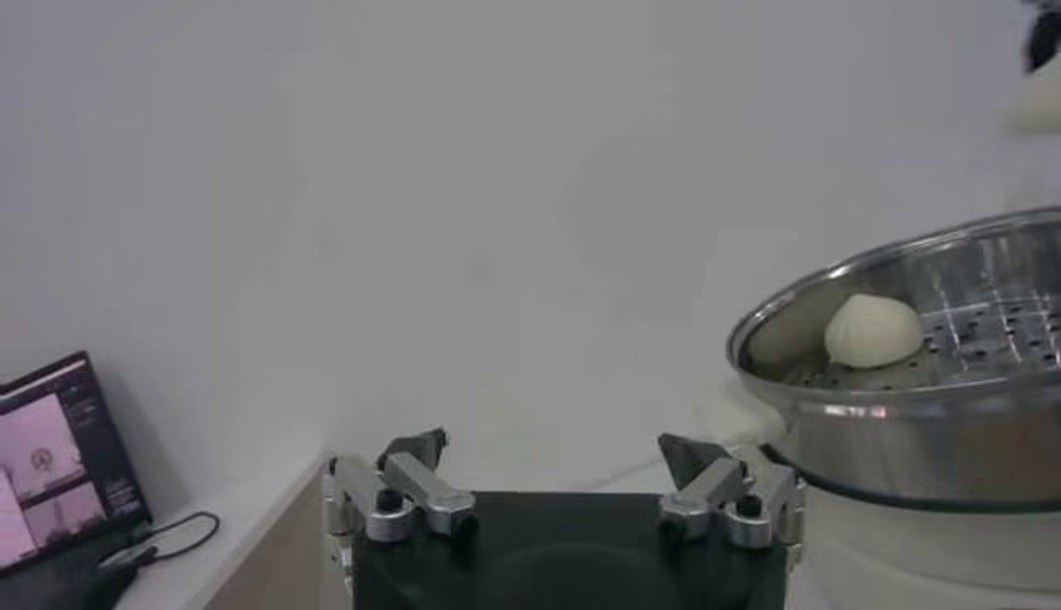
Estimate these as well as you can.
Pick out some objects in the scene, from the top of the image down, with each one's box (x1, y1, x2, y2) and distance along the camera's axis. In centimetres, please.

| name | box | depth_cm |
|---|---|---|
| metal steamer pot | [728, 207, 1061, 512] | 26.4 |
| white steamed bun | [826, 293, 922, 368] | 46.0 |
| black laptop | [0, 353, 151, 608] | 73.4 |

